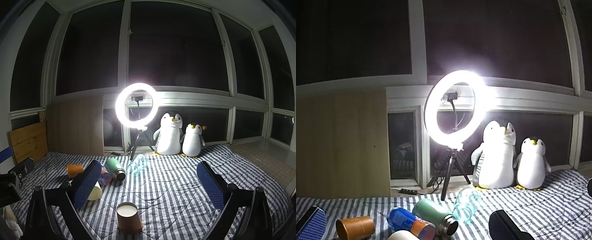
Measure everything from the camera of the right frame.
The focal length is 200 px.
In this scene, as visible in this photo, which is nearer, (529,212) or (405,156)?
(529,212)

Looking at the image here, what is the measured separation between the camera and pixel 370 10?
746 millimetres

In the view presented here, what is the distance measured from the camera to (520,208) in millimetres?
609

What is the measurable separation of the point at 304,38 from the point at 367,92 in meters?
0.429

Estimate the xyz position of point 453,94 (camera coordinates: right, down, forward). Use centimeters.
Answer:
(3.8, -10.0, 78.1)

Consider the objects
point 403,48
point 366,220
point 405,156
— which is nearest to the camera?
point 366,220

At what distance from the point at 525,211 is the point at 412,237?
41.1 cm

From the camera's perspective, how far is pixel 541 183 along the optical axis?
2.470ft

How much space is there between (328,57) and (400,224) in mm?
720

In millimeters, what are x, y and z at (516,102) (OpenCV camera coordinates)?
(338, -86, 881)

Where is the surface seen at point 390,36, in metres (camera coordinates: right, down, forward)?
(-0.208, -0.361, 0.772)

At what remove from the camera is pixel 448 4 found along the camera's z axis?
845 mm

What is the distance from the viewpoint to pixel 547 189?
0.736m

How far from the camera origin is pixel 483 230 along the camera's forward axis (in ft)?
1.613

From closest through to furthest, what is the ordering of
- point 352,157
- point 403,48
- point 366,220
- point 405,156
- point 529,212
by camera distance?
point 366,220
point 529,212
point 352,157
point 403,48
point 405,156

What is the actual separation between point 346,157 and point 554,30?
1.309m

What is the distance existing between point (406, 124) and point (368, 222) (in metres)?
0.479

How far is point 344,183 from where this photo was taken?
65.0cm

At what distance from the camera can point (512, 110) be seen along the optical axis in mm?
923

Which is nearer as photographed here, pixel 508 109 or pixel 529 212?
pixel 529 212

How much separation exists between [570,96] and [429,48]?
0.787 m

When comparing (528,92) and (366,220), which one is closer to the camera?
(366,220)

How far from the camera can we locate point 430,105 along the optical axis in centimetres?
62.2
